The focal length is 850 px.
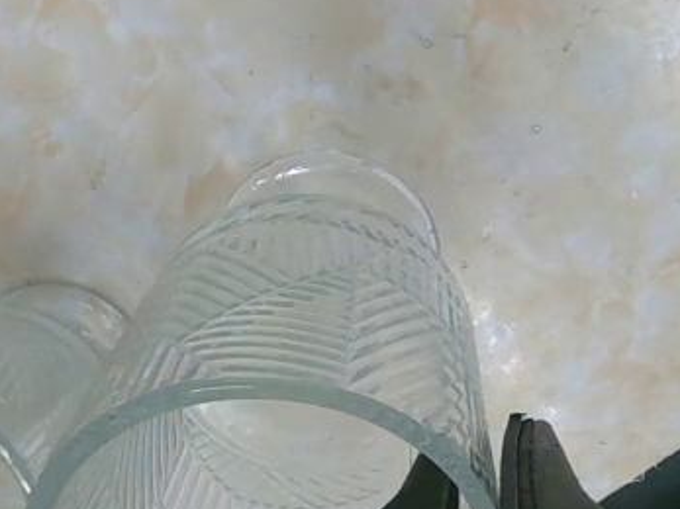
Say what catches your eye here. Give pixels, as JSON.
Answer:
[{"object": "wine glass", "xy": [281, 351]}]

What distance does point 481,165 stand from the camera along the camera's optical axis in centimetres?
28.9

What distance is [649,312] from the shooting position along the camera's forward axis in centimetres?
29.6

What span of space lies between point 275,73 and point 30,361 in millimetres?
118

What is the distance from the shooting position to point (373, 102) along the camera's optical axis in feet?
0.943

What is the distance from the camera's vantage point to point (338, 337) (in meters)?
0.121

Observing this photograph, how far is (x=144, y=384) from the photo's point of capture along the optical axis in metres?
0.119

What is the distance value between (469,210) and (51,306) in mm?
143

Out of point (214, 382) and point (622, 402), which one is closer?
point (214, 382)

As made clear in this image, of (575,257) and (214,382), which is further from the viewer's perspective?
(575,257)

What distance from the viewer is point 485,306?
298 millimetres

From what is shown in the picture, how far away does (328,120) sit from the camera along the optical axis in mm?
289

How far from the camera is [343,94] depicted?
0.288 meters

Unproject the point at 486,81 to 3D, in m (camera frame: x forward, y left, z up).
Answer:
(0.284, -0.050, 0.058)

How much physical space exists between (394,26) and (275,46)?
0.039m

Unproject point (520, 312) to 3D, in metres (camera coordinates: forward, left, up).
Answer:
(0.298, -0.065, -0.021)

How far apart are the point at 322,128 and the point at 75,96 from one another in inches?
3.04
